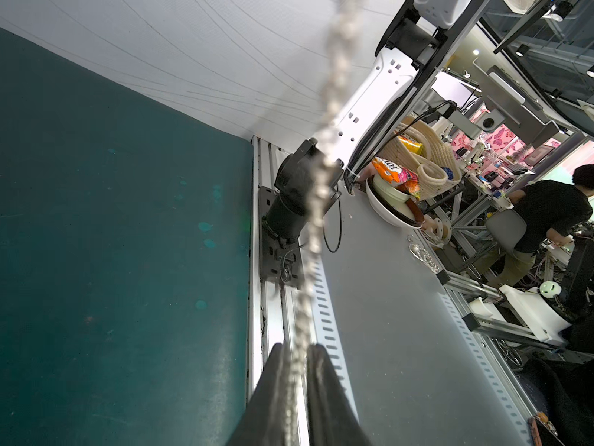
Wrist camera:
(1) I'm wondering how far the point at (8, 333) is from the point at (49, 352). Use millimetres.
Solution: Approx. 30 mm.
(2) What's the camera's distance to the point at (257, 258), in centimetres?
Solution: Approx. 36.6 cm.
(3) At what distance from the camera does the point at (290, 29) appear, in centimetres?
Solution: Approx. 49.9 cm.
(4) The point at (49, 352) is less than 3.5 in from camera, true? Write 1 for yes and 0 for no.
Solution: 0
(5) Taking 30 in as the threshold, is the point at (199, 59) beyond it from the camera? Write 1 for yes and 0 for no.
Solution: 0
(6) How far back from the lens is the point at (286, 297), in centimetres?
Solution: Approx. 34.7 cm.
